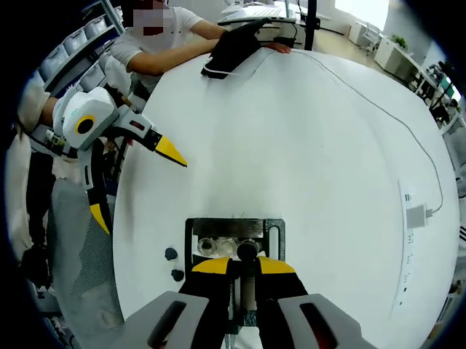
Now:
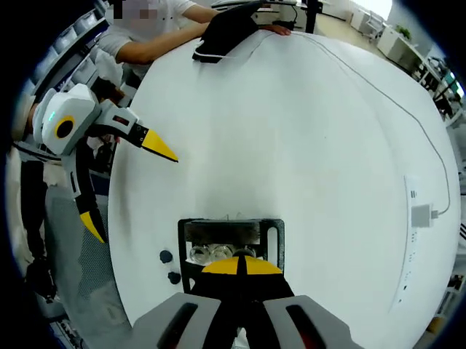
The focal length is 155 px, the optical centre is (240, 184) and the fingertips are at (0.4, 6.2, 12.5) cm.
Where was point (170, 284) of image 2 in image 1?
[173, 281]
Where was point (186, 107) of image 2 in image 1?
[194, 118]
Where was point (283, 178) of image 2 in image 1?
[282, 182]
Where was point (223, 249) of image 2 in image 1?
[230, 242]
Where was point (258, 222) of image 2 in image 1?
[261, 218]
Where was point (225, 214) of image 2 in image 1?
[230, 214]
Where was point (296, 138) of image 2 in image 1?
[294, 147]
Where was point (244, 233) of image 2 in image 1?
[248, 227]
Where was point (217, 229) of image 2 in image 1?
[224, 223]
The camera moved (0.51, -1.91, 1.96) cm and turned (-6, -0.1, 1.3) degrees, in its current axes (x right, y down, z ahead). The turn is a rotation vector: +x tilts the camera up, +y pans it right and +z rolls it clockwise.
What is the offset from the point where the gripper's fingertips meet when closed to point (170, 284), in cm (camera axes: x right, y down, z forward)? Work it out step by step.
Match in image 1: (173, 281)
Lens distortion: too large to triangulate
Estimated depth ~ 18.1 cm
Right of the camera ~ -10.5 cm
Down from the camera ~ 15.2 cm
From the fingertips = (right, down, depth) - fingertips = (-10.5, 15.2, 18.1) - (0.4, 6.2, 12.5) = (-10.9, 9.0, 5.6) cm
Would closing now pinch that exact spot? no
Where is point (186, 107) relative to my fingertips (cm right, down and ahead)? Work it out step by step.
Match in image 1: (194, 118)
Lens distortion: too large to triangulate
Estimated depth ~ 23.3 cm
Right of the camera ~ -9.4 cm
Down from the camera ~ -13.3 cm
From the fingertips = (right, down, depth) - fingertips = (-9.4, -13.3, 23.3) - (0.4, 6.2, 12.5) = (-9.8, -19.5, 10.8) cm
Would closing now pinch that exact spot? no
